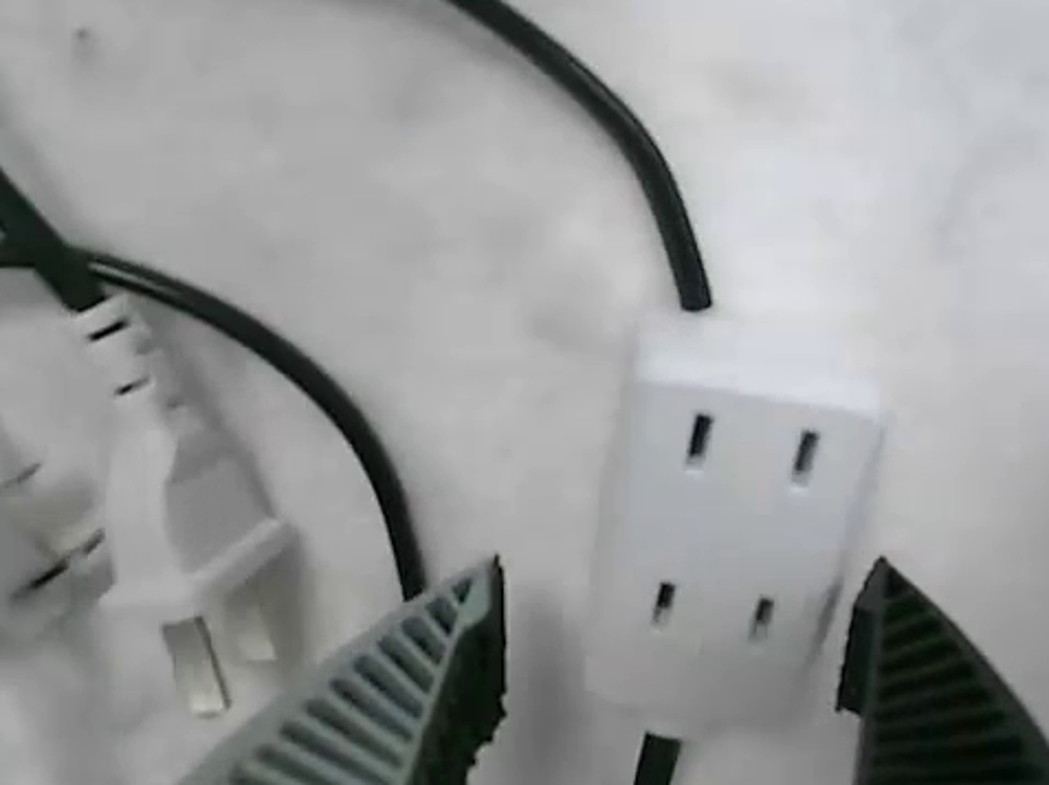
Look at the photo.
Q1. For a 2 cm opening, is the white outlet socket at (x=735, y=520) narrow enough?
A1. no

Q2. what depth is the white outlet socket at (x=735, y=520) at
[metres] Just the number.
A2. 0.127

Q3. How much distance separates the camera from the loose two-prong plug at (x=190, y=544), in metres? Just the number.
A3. 0.129

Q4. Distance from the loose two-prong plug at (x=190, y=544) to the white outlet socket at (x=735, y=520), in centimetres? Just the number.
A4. 7.0

